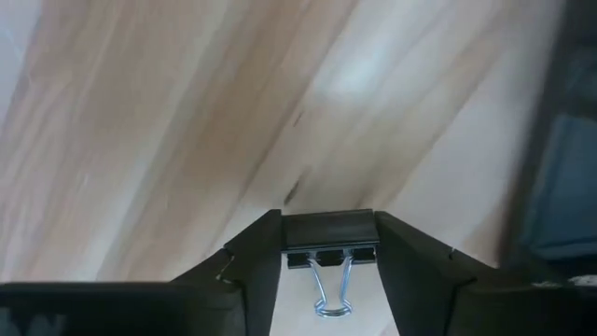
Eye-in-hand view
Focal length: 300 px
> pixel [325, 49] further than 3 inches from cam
Yes.
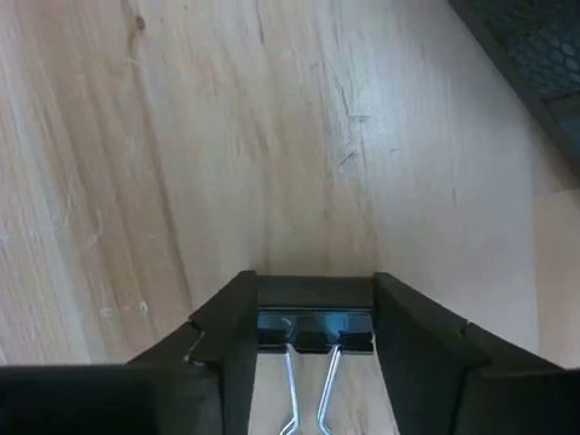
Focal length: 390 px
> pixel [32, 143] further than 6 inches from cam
No.
